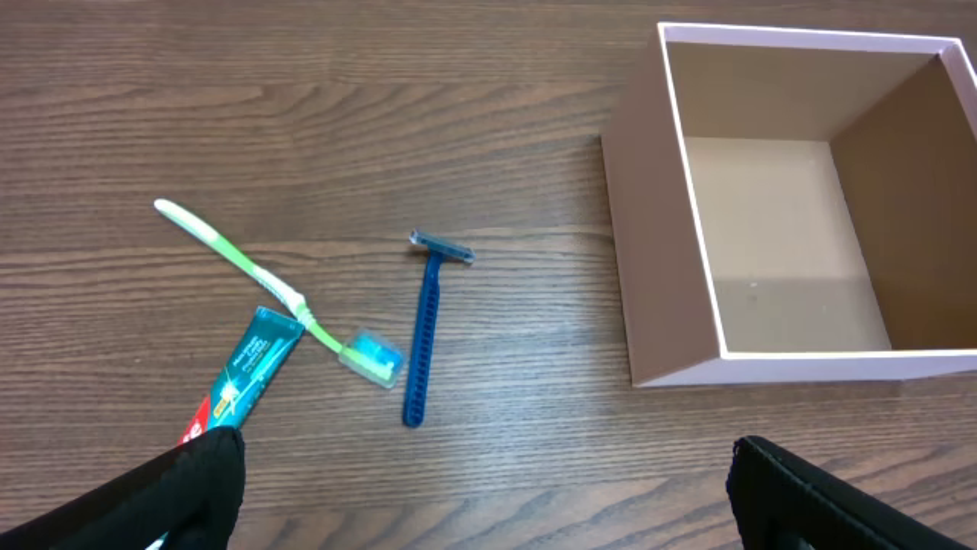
**Question:** How far does the TCP still need to travel forward to reach the level of the toothpaste tube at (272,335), in centimetres? Roughly is fine. Tell me briefly.
**Answer:** 17 cm forward.

**Question:** Left/right offset of the toothpaste tube with respect to the end effector, in centimetres? Roughly is fine. Tell me briefly.
**Answer:** It's 12 cm left.

